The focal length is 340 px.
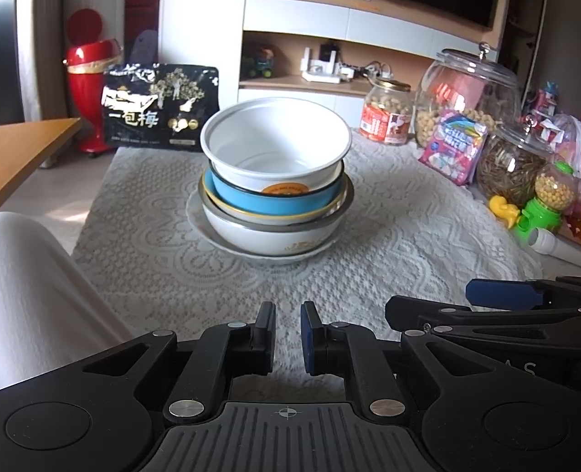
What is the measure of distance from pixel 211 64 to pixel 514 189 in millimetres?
1642

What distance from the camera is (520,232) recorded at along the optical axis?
0.511 metres

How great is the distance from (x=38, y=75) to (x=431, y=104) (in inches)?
60.16

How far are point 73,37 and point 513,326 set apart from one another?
1797 mm

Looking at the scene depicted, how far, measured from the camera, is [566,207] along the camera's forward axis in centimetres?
44.3

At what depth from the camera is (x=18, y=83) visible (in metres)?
1.051

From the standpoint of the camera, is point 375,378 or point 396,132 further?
point 396,132

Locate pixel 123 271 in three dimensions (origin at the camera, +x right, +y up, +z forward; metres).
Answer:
(-0.183, -0.040, 0.341)

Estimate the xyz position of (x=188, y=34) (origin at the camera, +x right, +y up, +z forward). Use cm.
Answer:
(-53.8, 106.5, 152.6)

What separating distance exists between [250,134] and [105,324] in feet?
0.864

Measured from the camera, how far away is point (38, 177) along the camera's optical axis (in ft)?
4.048

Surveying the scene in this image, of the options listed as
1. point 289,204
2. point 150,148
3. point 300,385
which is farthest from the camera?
point 150,148

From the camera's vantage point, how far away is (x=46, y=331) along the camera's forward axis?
0.165 meters

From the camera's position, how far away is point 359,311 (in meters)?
0.340

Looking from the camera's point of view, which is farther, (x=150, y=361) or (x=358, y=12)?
(x=358, y=12)

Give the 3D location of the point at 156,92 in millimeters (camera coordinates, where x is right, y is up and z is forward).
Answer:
(-239, 256, 538)

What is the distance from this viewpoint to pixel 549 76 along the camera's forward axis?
2.206 m

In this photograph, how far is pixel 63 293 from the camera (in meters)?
0.195

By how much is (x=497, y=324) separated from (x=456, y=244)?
1.279 feet

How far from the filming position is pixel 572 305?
0.440 feet

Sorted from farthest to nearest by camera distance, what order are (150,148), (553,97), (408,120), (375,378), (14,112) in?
(553,97), (14,112), (408,120), (150,148), (375,378)

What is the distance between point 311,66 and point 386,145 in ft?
5.243

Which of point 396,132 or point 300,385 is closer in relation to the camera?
point 300,385
